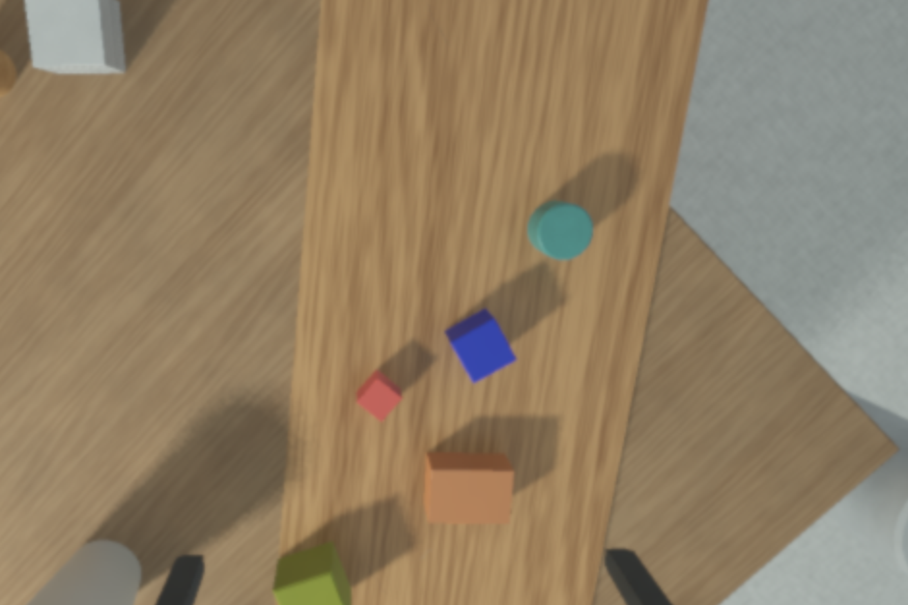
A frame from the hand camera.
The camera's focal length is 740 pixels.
> Is the block seen at 480,345 on the gripper's line, within 4 centimeters? Return a boolean.
false
> State the gripper-frame displacement from the fingertips to the cube seen at 313,590. Reply in plain English.
Roughly 3.5 centimeters to the left, 17.4 centimeters down and 24.7 centimeters forward.
> What is the Euclidean distance from the gripper fingertips to the cube seen at 379,395? Reply in plain English.
27.4 centimeters, roughly.
> State the gripper-frame displacement from the fingertips to the block seen at 74,31. Reply in plain English.
Head 14.7 centimeters to the left, 13.4 centimeters up and 25.4 centimeters forward.
> how far do the fingers have to go forward to get to the block seen at 468,488
Reply in plain English.
25.9 centimeters more.
> What is the vertical displacement of the cylinder seen at 561,229 from the gripper axis in the end effector's frame? Reply in plain English.
Around 3.6 centimeters up, I think.
